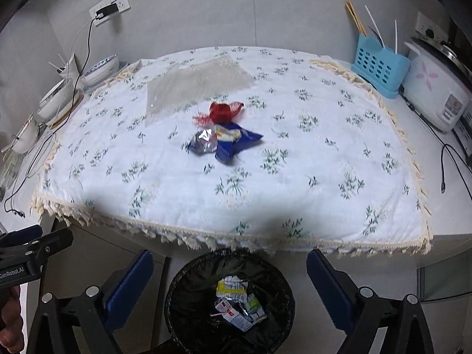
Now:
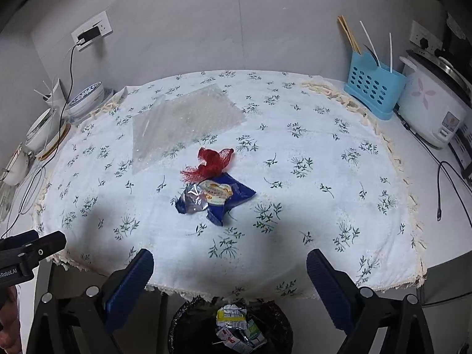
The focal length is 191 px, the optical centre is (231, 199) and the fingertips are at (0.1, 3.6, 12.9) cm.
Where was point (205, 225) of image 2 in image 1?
[213, 165]
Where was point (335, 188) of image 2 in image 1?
[340, 143]
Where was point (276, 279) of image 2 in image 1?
[282, 217]
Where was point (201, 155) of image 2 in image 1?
[212, 107]
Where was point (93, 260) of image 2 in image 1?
[97, 205]
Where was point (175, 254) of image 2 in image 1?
[180, 191]
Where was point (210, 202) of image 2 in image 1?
[219, 140]
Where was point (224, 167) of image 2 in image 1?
[234, 116]
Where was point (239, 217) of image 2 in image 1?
[246, 159]
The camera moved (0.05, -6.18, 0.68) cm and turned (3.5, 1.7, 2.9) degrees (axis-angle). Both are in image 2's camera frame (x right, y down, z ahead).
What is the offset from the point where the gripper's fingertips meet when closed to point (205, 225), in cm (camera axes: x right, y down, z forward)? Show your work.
In image 1: (213, 165)
Lens distortion: small
Without the rotation = (213, 165) rotated by (-3.5, -1.7, -2.9) degrees = (206, 178)
Shift in y = 178 - 225 = -47 px
Pixels from centre = 178 - 199 = -21 px
Depth = (focal length · move down - pixels from centre · move ahead) / shift = (191 · (-6.18) - (-21) · 0.68) / (-47) = (-1180.38 - (-14.28)) / (-47) = -1166.1 / (-47) = 24.8 cm
Right of the camera ≈ -3.5 cm
Down from the camera ≈ 3.5 cm
Offset = (right, down, depth) - fingertips = (-3.5, 3.5, 24.8) - (0.1, 3.6, 12.9) = (-3.6, -0.1, 11.9) cm
Between the fingers? no
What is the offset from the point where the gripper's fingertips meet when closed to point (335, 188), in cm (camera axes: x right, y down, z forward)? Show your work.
In image 1: (340, 143)
Lens distortion: too large to triangulate
Estimated depth ≈ 25.4 cm
Right of the camera ≈ 15.5 cm
Down from the camera ≈ -1.7 cm
Offset = (right, down, depth) - fingertips = (15.5, -1.7, 25.4) - (0.1, 3.6, 12.9) = (15.4, -5.3, 12.5) cm
Between the fingers? no
